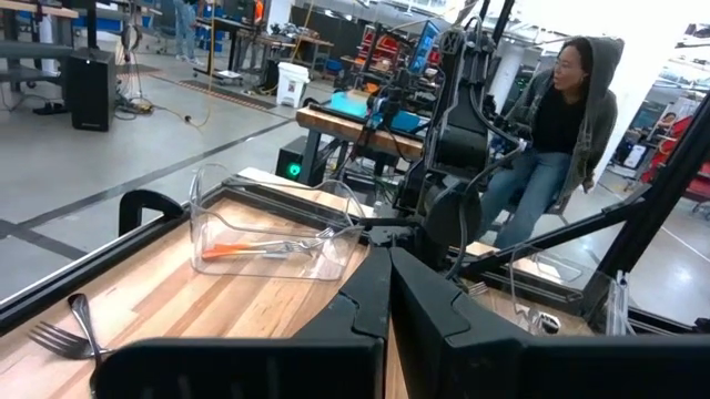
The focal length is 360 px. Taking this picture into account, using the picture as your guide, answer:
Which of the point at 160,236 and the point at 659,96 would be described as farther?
the point at 659,96

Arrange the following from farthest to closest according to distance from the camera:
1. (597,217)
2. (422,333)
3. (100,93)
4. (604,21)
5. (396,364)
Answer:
(604,21) > (100,93) > (597,217) > (396,364) > (422,333)

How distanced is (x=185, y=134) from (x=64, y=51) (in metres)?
1.133

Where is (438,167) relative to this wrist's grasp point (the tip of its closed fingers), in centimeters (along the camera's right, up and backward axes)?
(9.2, 6.2, -34.1)

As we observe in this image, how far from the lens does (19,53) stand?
2.921 m

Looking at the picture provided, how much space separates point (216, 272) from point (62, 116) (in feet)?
12.172

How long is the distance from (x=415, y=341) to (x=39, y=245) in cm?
226.2

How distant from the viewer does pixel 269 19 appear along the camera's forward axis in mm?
5215

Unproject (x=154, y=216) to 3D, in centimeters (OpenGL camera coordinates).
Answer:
(-32.6, -2.3, -57.5)

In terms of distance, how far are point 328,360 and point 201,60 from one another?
6.625m

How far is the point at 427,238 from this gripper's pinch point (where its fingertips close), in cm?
37.7

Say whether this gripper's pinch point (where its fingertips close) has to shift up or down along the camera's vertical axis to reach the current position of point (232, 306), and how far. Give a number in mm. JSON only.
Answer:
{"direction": "down", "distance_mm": 116}

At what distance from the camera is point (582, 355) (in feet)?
0.116

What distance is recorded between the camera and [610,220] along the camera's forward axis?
1.928ft

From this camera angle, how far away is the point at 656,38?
418.1cm

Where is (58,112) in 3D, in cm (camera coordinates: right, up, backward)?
(-271.3, 81.7, -322.2)

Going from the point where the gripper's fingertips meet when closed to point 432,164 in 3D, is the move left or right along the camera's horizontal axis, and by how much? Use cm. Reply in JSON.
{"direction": "right", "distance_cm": 8.4}

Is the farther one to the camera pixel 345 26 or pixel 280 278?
pixel 345 26

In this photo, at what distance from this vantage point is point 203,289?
47.6 cm

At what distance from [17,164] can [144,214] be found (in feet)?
8.317

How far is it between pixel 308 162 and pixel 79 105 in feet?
7.972

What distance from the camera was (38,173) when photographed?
2269mm

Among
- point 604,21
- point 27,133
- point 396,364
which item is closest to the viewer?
point 396,364

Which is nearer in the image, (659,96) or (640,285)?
(640,285)

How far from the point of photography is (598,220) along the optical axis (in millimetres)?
593

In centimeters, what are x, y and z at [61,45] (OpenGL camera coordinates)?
(-257.2, 136.2, -309.0)

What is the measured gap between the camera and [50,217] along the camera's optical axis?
191.4cm
